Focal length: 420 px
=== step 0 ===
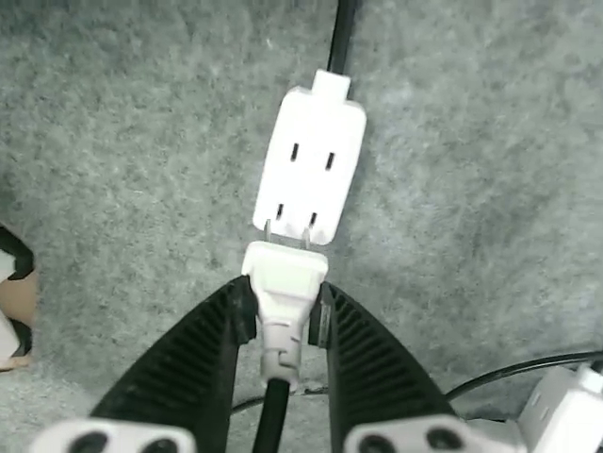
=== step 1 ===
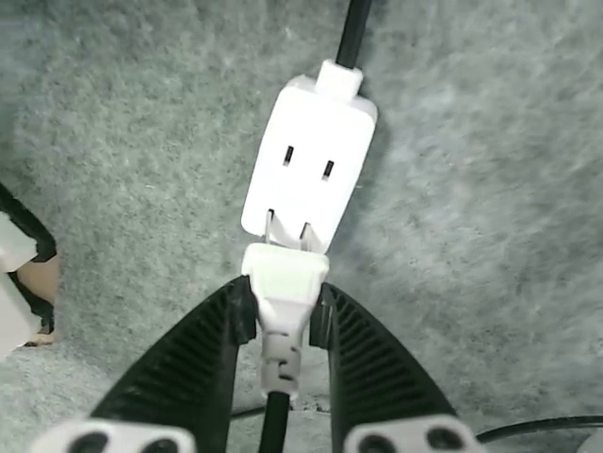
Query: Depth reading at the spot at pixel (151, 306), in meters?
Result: Approx. 0.206 m
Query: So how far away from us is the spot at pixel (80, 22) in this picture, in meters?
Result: Approx. 0.142 m
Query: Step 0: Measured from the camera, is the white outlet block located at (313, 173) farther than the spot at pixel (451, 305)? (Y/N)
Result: N
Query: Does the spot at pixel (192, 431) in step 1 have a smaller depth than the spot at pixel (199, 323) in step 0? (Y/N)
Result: Y
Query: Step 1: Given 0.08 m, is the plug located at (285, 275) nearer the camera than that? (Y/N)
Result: N
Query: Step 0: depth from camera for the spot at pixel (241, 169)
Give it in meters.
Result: Approx. 0.170 m
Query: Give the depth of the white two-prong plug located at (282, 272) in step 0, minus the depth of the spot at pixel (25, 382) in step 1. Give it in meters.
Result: -0.151 m
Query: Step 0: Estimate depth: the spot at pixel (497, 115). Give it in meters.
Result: Approx. 0.147 m
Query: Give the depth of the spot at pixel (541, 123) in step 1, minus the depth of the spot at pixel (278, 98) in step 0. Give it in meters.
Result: -0.035 m
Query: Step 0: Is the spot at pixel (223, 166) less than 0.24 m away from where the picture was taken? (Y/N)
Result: Y
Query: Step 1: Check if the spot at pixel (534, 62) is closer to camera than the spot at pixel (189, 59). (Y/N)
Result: Y
